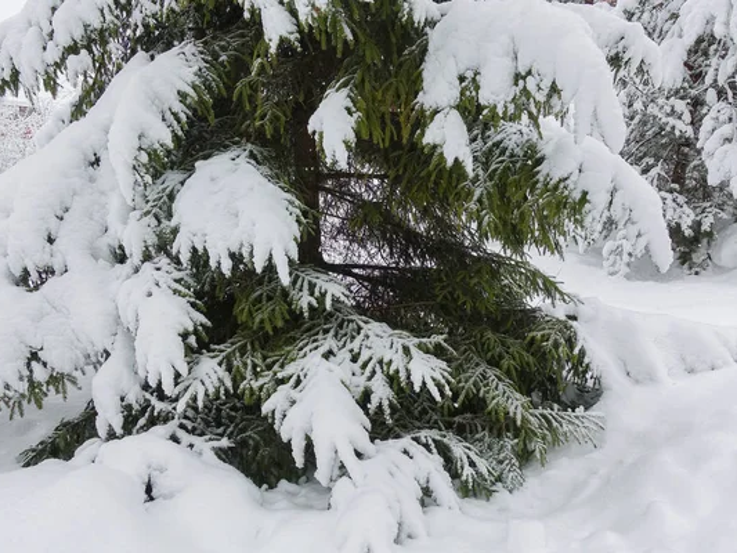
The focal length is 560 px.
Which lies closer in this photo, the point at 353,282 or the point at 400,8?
the point at 400,8

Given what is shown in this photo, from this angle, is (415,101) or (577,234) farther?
(577,234)

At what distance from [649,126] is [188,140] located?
31.6 feet

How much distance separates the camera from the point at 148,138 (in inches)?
94.0

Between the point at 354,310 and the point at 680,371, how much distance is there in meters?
2.23

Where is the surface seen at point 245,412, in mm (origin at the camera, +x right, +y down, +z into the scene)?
(-671, 744, 3041)

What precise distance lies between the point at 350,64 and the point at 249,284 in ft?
3.81

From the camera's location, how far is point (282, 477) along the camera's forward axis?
295 centimetres

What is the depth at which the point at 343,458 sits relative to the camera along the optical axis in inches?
93.4

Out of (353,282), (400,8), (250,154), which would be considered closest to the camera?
(400,8)

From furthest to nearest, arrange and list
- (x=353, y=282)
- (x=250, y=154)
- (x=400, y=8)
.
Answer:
1. (x=353, y=282)
2. (x=250, y=154)
3. (x=400, y=8)

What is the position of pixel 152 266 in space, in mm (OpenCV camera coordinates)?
(-970, -47, 2511)

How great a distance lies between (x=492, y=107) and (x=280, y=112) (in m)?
0.98

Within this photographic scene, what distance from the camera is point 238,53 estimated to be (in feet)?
8.76

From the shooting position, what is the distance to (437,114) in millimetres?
2393

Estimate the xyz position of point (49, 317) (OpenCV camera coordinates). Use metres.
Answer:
(-1.42, 0.18, 2.49)

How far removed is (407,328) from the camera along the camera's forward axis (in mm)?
3279

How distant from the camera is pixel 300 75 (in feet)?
9.28

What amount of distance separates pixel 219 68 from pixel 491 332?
6.54 ft

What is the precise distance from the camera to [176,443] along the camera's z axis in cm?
270

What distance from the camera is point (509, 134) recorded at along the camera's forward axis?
2.73 meters

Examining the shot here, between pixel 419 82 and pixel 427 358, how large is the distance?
127 centimetres

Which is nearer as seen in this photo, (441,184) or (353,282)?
(441,184)
